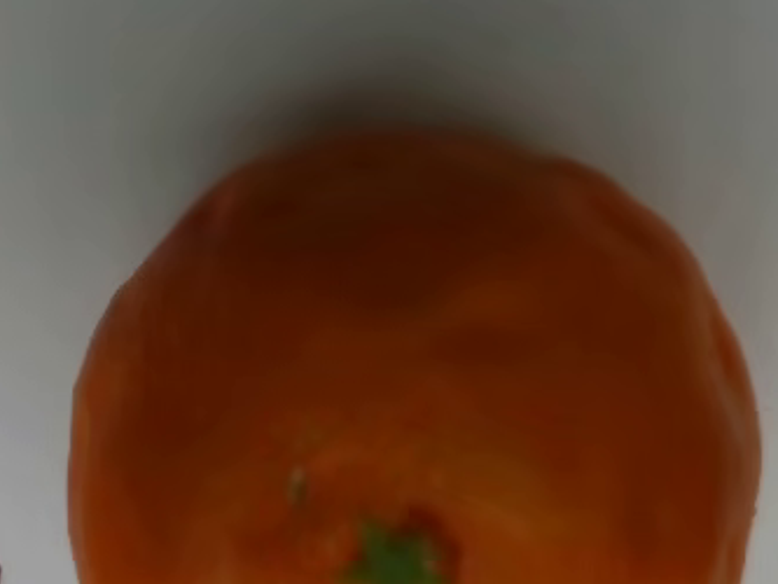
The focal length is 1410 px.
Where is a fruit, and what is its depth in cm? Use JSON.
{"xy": [417, 452], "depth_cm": 12.8}
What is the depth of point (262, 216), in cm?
14.0
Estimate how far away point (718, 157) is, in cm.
17.2
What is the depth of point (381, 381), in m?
0.128
